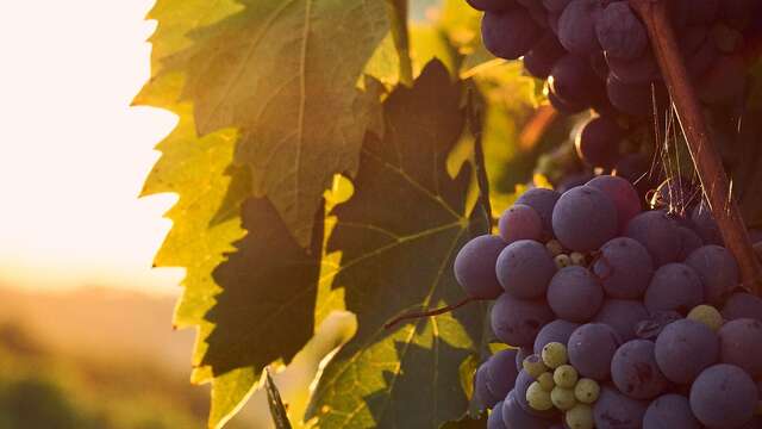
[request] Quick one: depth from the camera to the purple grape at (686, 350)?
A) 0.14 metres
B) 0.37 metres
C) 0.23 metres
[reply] B
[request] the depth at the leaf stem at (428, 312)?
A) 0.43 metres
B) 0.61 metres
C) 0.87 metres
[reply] A
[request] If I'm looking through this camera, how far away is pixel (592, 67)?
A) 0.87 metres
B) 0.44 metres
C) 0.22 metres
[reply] B
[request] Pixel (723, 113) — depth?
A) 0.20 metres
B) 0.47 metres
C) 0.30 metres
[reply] B
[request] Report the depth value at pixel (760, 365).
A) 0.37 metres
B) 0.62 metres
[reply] A
